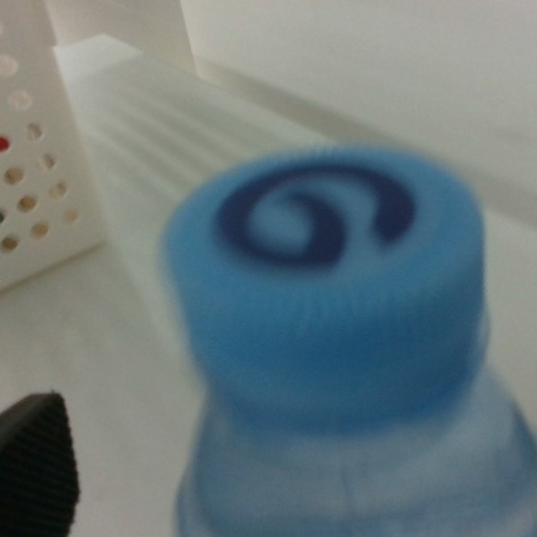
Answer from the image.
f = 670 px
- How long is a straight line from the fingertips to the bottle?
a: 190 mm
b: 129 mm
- b
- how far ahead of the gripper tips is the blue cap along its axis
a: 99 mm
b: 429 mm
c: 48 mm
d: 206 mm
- d
